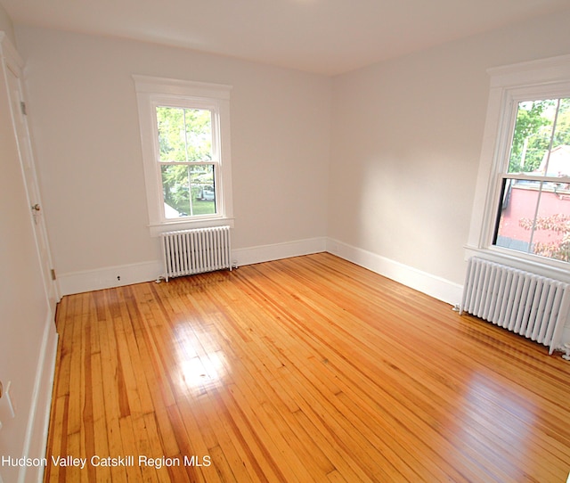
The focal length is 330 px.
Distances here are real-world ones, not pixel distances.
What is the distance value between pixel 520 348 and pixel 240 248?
346 centimetres

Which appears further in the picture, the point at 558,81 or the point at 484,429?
the point at 558,81

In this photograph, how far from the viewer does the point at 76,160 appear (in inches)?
139

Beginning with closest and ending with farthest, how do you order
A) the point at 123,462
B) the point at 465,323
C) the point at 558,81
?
the point at 123,462, the point at 558,81, the point at 465,323

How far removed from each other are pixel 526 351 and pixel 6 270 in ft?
12.3

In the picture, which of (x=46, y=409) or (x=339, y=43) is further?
(x=339, y=43)

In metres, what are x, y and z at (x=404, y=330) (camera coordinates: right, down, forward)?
(1.14, 0.84, 3.10)

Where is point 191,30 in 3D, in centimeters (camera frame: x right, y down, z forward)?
(-91, -206, 319)

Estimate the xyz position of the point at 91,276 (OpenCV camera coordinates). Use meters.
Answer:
(-2.29, 0.42, 3.85)

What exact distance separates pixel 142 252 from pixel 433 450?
3.63m

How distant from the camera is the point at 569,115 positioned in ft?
8.65

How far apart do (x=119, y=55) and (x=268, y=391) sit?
3.71 meters

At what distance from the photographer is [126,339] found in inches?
115

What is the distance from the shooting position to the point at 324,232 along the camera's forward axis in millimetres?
5582

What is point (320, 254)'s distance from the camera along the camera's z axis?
5465 millimetres

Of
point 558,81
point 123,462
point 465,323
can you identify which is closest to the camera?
point 123,462

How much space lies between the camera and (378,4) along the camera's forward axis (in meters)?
2.54

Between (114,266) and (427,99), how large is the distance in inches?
163

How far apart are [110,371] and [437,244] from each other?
11.4 feet

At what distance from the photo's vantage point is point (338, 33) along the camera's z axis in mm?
3170

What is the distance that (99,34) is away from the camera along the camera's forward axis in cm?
335

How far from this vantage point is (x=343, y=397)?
7.34 ft

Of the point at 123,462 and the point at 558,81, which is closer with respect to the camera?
the point at 123,462
